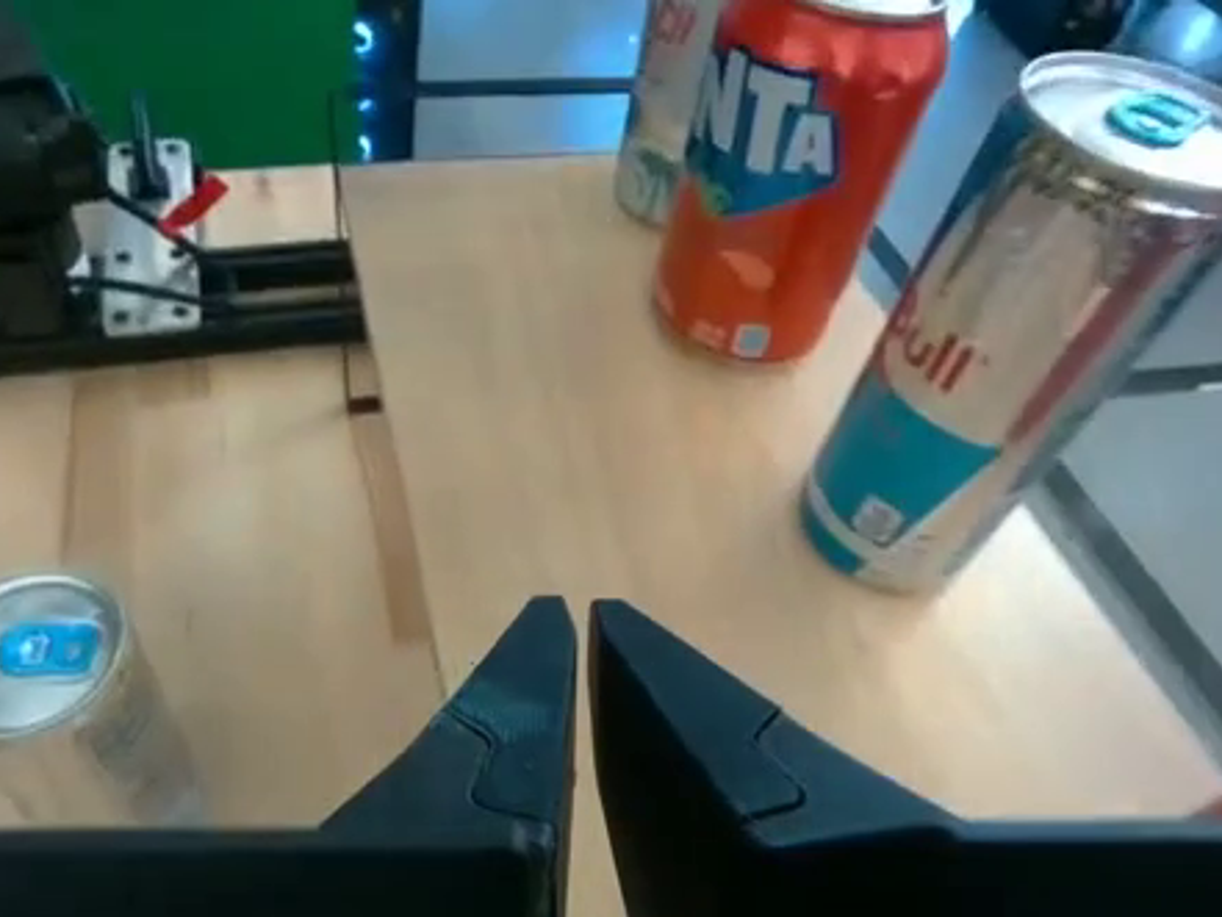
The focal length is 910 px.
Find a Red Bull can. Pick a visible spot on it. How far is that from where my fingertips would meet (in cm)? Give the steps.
Where the fingertips would meet: at (603, 644), depth ≈ 10.9 cm
Red Bull can: at (1131, 162), depth ≈ 16.5 cm
Forward = object depth − fingertip depth = 16.5 − 10.9 = 5.6 cm
Right of the fingertips ≈ 10.3 cm
Down from the fingertips ≈ -7.9 cm
Straight-line distance = √(forward² + right² + down²) = √(5.6² + 10.3² + (-7.9)²) = 14.1 cm
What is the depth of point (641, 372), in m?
0.314
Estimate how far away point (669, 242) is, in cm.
30.8
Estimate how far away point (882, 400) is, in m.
0.225
